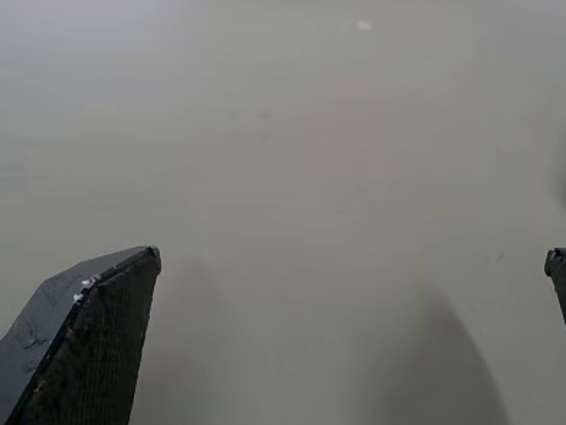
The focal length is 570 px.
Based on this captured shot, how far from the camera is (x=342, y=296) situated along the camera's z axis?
0.402ft

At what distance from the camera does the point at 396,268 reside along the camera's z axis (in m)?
0.129

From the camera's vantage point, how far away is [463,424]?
0.347 feet

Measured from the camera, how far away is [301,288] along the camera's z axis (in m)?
0.122

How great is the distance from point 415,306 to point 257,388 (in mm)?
40

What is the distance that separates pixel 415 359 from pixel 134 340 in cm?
5.7

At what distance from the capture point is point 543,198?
0.511ft

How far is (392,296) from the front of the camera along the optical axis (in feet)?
0.408

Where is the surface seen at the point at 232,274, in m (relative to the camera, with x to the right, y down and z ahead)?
(-0.010, 0.013, 0.120)

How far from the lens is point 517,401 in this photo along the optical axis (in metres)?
0.109

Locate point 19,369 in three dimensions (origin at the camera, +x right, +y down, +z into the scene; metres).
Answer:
(-0.029, 0.017, 0.062)

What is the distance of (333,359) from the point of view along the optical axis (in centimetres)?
11.2

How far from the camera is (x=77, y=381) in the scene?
0.068 m

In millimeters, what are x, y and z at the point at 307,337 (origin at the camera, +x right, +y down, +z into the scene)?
(5, 25, 115)

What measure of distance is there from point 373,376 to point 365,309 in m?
0.015
